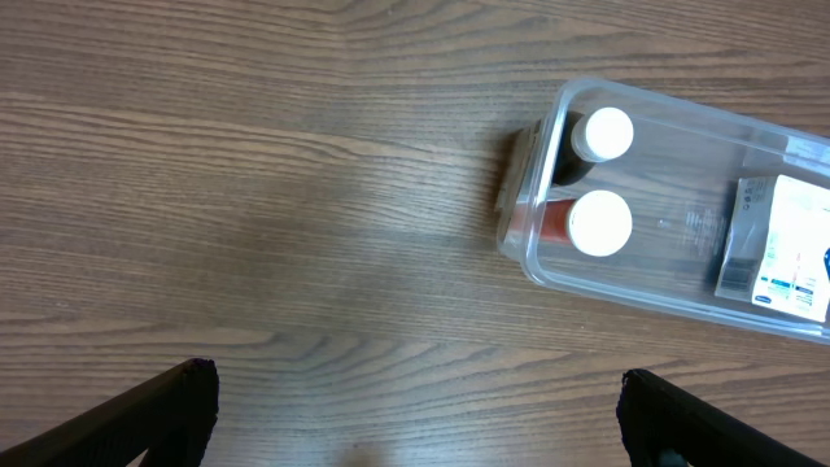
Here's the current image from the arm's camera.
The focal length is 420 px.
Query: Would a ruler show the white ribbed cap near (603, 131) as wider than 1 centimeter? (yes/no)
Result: yes
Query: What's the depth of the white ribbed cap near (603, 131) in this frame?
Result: The camera is 23.9 centimeters from the white ribbed cap near (603, 131).
